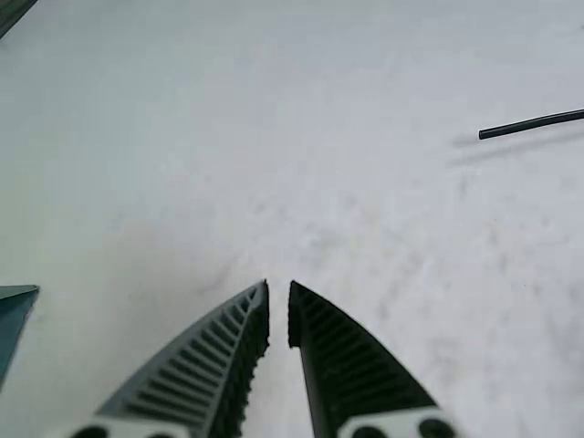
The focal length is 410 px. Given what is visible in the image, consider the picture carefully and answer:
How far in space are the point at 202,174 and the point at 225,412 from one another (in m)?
0.169

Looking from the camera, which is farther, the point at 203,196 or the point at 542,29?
the point at 542,29

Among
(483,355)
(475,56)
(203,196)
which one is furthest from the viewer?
(475,56)

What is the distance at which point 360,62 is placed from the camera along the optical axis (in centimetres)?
26.4

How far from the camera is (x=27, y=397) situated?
185 millimetres

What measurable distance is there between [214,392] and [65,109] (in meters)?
0.254

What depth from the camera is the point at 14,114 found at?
0.915ft

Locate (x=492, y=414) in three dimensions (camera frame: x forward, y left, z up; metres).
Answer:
(0.162, -0.082, -0.079)

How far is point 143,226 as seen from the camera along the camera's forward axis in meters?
0.223

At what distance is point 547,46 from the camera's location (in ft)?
0.827

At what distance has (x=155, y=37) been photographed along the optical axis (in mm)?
300

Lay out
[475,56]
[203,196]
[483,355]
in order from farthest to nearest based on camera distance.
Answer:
1. [475,56]
2. [203,196]
3. [483,355]

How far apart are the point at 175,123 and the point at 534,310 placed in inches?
8.46

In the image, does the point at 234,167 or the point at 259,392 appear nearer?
the point at 259,392

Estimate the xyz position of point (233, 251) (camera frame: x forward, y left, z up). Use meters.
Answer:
(0.210, 0.025, -0.019)

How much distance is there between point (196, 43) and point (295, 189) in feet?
0.468

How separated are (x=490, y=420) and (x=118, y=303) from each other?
17.0cm

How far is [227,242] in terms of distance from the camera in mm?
213

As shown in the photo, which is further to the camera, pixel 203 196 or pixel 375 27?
pixel 375 27

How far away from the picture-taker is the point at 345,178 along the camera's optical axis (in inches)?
8.81

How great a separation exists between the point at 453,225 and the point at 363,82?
10.7cm

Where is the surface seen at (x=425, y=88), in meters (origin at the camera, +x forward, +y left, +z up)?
(0.247, -0.085, 0.074)

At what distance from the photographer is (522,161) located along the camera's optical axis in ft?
0.709
